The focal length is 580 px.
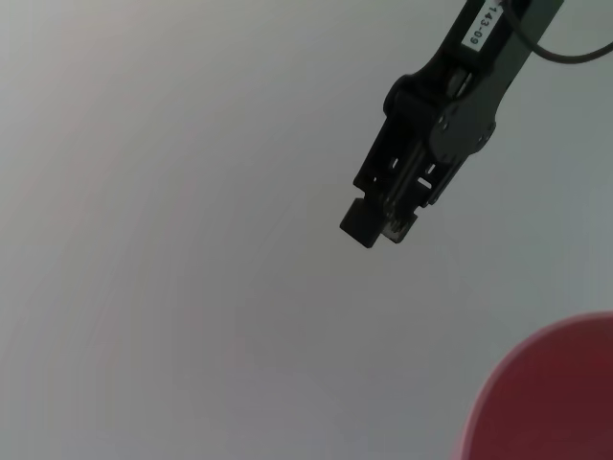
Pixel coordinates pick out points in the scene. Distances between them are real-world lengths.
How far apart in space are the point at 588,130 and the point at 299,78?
30.7 cm

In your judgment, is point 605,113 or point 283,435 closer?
point 283,435

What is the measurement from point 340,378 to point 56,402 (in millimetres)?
216

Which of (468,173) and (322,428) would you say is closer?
(322,428)

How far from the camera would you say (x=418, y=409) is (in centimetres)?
45.5

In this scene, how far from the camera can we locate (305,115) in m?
0.58

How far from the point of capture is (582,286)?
52.0 centimetres

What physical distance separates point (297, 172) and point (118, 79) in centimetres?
20.3

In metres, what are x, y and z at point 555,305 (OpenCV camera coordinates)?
(0.220, 0.063, 0.509)

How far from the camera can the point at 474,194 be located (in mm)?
566

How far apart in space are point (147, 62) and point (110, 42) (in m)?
0.05

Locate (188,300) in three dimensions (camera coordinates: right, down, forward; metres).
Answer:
(-0.094, 0.057, 0.492)

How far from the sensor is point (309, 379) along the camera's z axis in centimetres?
46.4

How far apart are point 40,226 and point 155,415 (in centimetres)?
19.6

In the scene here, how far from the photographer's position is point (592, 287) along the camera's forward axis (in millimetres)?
519

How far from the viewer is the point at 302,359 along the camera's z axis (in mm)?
472

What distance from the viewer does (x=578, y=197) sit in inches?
22.60

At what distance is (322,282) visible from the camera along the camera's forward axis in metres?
0.51

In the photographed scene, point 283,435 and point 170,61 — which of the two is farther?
point 170,61

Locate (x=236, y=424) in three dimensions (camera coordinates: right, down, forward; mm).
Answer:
(-48, 145, 444)

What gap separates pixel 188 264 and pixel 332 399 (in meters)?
0.17
